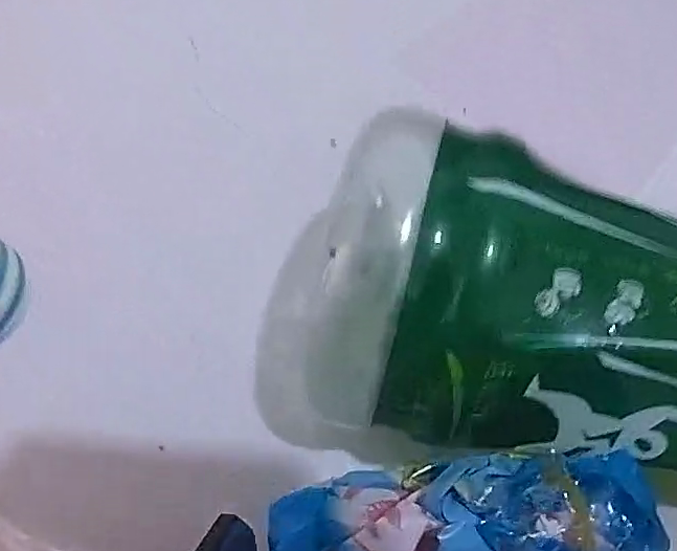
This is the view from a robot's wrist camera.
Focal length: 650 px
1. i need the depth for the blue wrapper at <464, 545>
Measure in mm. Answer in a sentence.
Seen from the camera, the blue wrapper at <464, 545> lies at a depth of 98 mm.
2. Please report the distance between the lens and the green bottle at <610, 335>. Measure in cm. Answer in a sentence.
Along the camera's viewing axis, the green bottle at <610, 335> is 11.4 cm out.
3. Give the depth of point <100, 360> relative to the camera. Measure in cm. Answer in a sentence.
From the lens, point <100, 360> is about 17.4 cm away.
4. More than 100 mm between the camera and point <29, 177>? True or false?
true
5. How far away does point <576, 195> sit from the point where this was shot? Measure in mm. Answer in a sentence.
Looking through the camera, point <576, 195> is about 123 mm away.
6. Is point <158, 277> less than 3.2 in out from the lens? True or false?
false
